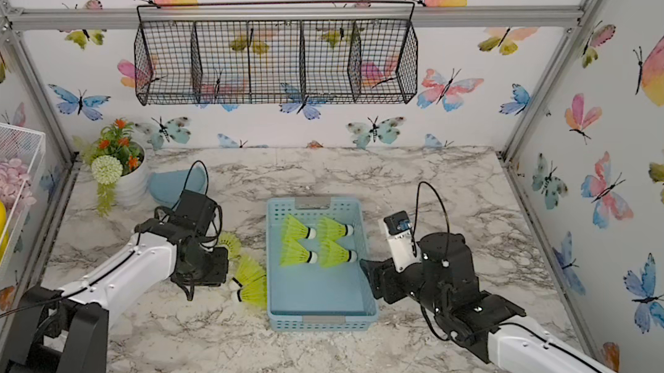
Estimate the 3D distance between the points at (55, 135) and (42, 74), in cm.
16.3
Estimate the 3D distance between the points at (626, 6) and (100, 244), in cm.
118.5
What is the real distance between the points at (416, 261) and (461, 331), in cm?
16.8
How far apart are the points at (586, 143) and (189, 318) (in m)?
0.91
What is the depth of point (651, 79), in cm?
81.0
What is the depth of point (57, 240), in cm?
107.8
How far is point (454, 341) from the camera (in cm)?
62.6
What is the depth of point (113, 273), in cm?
54.9
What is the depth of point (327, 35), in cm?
96.3
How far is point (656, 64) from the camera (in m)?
0.80
